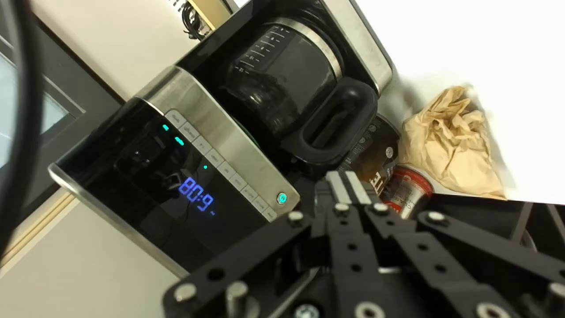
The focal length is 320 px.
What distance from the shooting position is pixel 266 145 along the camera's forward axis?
1.211 ft

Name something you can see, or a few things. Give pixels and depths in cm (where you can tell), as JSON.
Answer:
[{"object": "dark glass carafe", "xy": [283, 74]}, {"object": "blue clock display", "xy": [195, 194], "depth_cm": 30.5}]

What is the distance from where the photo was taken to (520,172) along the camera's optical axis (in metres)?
0.403

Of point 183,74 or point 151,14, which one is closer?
point 183,74

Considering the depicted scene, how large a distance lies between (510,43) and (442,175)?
17.3cm

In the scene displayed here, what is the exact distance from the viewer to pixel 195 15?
629 mm

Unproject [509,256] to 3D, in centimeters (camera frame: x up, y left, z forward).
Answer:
(-3.0, -7.1, 10.2)

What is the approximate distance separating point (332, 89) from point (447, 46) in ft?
0.433

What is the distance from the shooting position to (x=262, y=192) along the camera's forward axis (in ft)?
1.088

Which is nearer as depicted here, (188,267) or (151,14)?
(188,267)

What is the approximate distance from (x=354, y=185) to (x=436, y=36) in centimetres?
28.6

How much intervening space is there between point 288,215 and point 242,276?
1.35 inches

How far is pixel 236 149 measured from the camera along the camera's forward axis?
1.037ft

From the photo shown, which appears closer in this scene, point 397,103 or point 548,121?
point 548,121

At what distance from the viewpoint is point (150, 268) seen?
2.053 ft

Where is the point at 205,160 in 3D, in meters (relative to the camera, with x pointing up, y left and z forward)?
(0.000, 0.073, 0.304)

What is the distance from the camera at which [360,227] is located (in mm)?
116

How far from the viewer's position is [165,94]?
0.288 m
